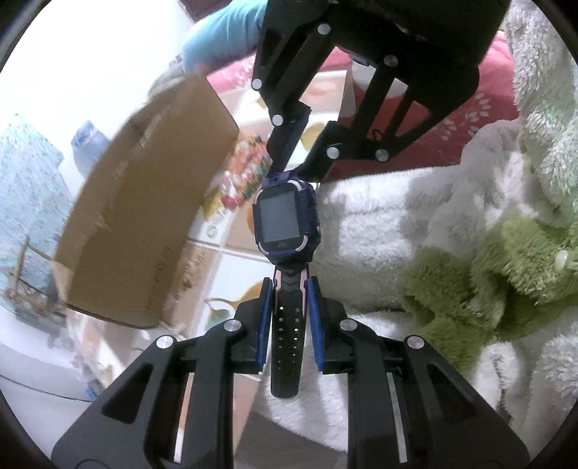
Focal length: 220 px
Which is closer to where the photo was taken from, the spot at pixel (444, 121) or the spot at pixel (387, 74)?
the spot at pixel (387, 74)

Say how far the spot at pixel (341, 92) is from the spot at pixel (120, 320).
around 38.9 centimetres

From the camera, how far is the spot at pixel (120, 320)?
around 15.6 centimetres

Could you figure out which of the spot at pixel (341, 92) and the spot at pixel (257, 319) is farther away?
the spot at pixel (341, 92)

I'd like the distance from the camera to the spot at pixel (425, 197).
around 18.7 centimetres

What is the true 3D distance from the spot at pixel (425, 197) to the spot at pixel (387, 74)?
around 15.3 centimetres

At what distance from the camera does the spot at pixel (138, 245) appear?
around 17.9 centimetres

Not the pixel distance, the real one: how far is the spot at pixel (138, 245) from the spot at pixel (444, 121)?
around 52.4 centimetres

